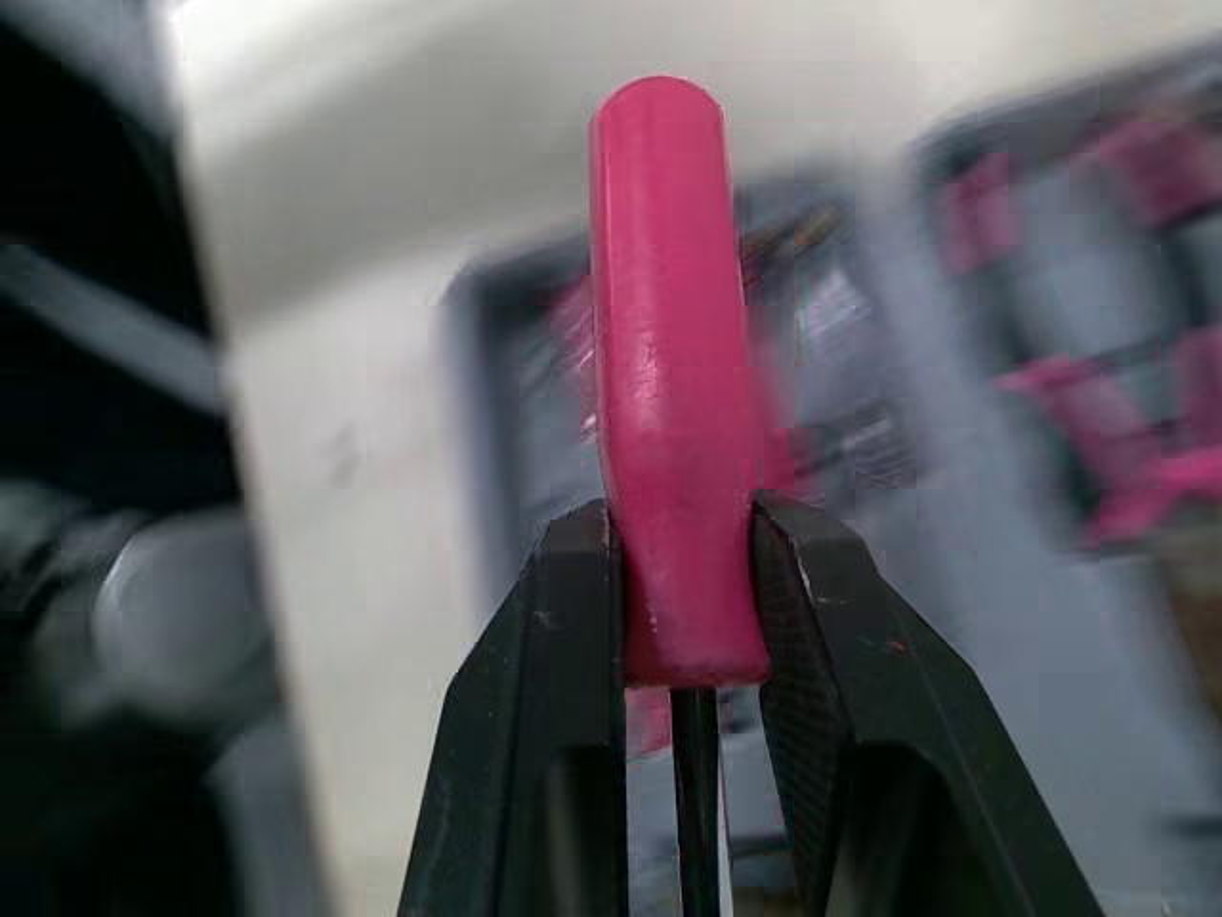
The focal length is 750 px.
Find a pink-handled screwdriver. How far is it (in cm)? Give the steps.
Pixel: (659, 327)
Endpoints: (609, 501), (752, 492)
Size in the image = sqrt((752 - 609)^2 + (501 - 492)^2) = 143 px
True size: about 1.8 cm
Distance = focal length * true size / size in the image = 750 * 1.8 / 143 = 9.4 cm
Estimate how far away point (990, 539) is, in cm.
17.1
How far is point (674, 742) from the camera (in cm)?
8.8
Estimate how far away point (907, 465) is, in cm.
18.0
